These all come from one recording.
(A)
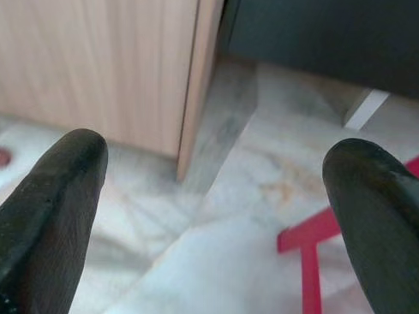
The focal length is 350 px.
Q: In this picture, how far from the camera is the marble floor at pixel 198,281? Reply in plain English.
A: That's 623 millimetres.
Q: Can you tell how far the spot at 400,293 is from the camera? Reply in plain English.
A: About 73 millimetres.
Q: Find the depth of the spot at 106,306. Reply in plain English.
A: I'd say 576 millimetres.
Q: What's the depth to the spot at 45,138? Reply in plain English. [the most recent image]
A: 709 millimetres.
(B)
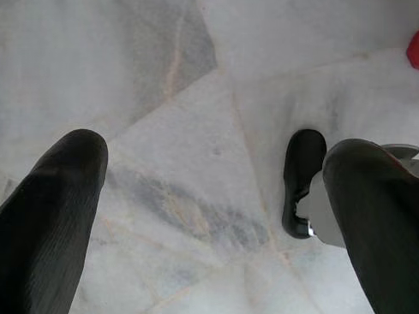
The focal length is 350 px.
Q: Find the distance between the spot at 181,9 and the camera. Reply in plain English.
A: It's about 614 millimetres away.
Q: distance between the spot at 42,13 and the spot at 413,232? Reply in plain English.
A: ~726 millimetres
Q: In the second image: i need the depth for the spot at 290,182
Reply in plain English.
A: The camera is 615 millimetres from the spot at 290,182.
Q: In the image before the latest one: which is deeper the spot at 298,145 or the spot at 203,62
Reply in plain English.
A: It's the spot at 298,145.
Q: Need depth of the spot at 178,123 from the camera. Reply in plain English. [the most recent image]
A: 630 millimetres.
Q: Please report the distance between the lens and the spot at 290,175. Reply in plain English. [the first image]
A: About 768 millimetres.
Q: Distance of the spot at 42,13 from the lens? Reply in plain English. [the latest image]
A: 629 millimetres or so.
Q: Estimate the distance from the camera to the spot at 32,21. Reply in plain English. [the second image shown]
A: 632 millimetres, roughly.
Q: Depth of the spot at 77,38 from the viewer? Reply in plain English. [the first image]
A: Somewhere near 436 millimetres.
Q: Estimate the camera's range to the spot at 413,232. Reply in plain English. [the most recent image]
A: It's about 66 millimetres away.
